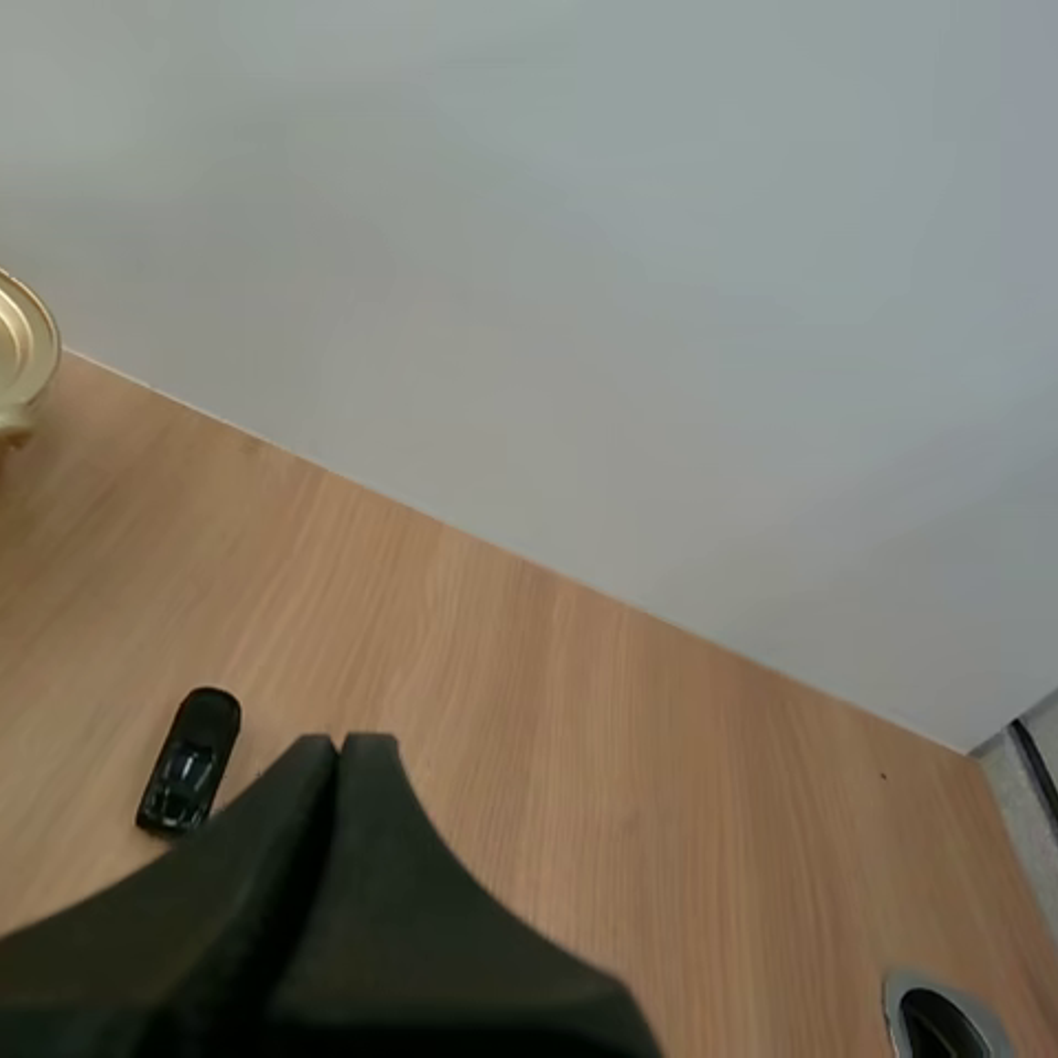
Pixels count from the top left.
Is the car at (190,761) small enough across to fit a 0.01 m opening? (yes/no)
no

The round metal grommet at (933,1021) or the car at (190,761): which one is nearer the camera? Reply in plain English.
Going with the car.

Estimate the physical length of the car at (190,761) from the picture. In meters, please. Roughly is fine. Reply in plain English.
Roughly 0.07 m.

